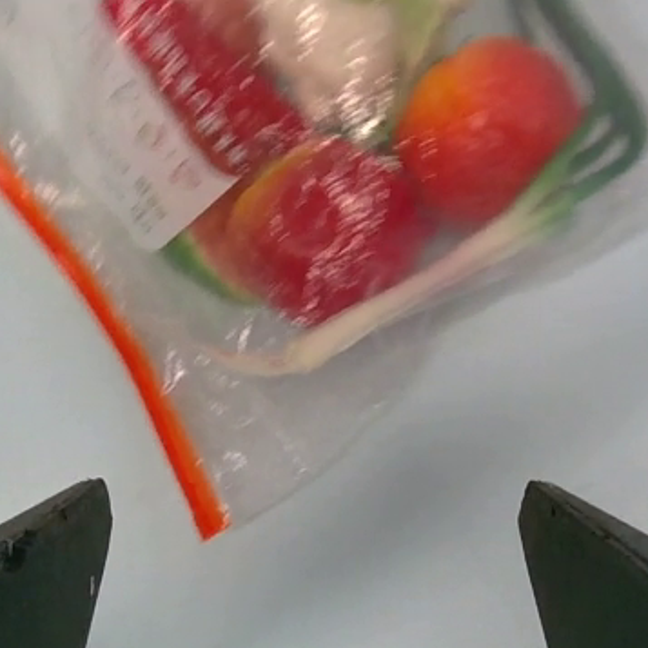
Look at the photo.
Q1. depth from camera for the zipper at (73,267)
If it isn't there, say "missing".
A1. approx. 32.8 cm

